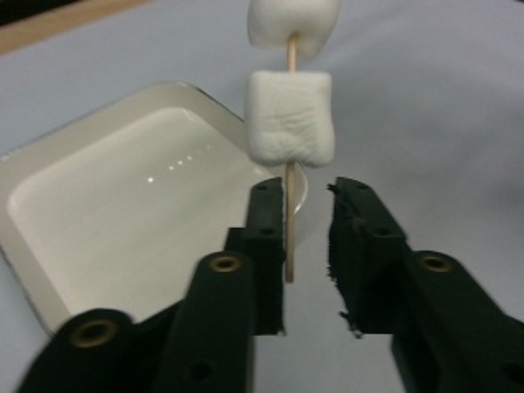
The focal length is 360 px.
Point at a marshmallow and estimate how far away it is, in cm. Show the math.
Position in the image: (280, 18)
Edge pixels: (248, 28), (331, 28)
Apparent size = 331 − 248 = 83 px
True size ≈ 2.6 cm
Distance from the camera = focal length × true size / apparent size = 360 × 2.6 / 83 = 11.3 cm
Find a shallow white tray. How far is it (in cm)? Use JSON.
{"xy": [115, 200], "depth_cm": 21.7}
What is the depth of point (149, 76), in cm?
29.7
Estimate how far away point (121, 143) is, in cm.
24.7
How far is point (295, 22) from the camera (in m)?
0.104
